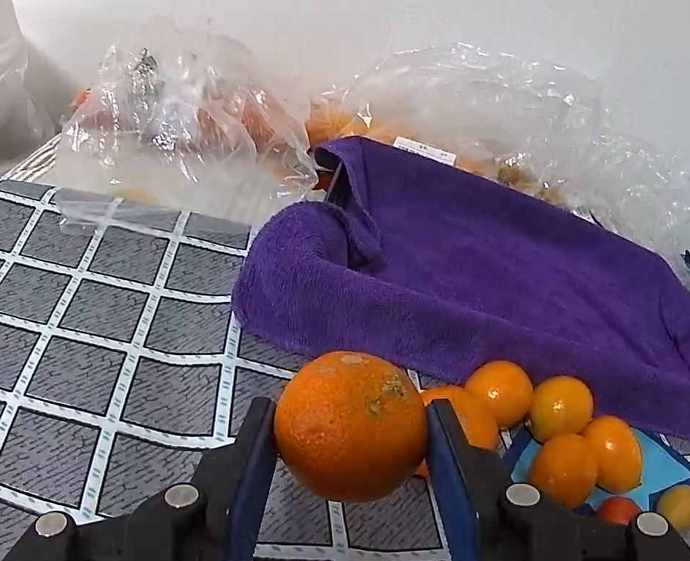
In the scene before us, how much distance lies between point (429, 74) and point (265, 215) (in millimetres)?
234

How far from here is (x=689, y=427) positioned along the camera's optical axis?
20.8 centimetres

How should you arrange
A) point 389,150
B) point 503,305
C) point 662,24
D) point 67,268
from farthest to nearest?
point 662,24
point 389,150
point 503,305
point 67,268

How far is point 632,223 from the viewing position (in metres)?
0.443

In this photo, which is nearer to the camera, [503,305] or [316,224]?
[316,224]

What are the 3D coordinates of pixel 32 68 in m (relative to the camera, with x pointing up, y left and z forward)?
(0.270, 0.394, 0.415)

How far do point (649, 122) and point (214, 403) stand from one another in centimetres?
58.9

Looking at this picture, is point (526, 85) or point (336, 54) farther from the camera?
point (336, 54)

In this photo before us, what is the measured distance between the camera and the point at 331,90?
0.449 meters

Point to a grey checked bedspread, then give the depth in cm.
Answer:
(17, 345), 15.0 cm

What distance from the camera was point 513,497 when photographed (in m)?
0.072

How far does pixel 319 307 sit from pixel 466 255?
15.2 centimetres

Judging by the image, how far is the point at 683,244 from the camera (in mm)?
546

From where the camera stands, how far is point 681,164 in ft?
1.581

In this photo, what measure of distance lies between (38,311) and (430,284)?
8.31 inches

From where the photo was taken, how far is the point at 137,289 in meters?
0.197

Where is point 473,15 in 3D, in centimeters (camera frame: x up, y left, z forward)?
(28.5, -13.6, 40.5)

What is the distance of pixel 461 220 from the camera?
0.352m
